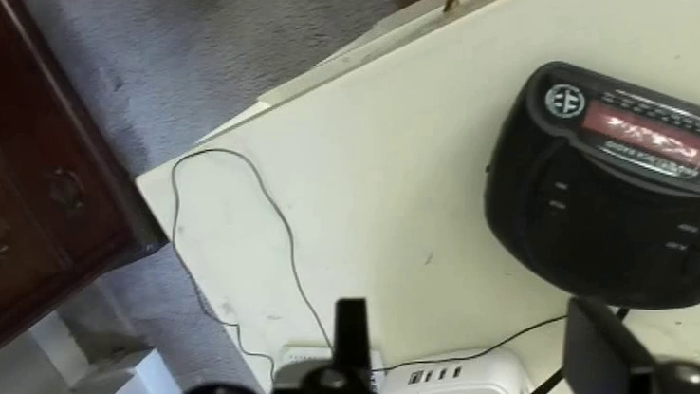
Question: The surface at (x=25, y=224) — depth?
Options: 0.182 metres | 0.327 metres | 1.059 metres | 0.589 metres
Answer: 1.059 metres

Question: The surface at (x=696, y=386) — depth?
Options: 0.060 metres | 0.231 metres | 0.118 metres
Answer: 0.118 metres

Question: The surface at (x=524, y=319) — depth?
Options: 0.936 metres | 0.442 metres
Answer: 0.442 metres

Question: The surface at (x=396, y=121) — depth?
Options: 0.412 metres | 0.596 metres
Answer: 0.412 metres

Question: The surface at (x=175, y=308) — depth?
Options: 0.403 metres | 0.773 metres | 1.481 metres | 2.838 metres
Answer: 1.481 metres

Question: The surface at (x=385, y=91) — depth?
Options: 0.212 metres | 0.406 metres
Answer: 0.406 metres

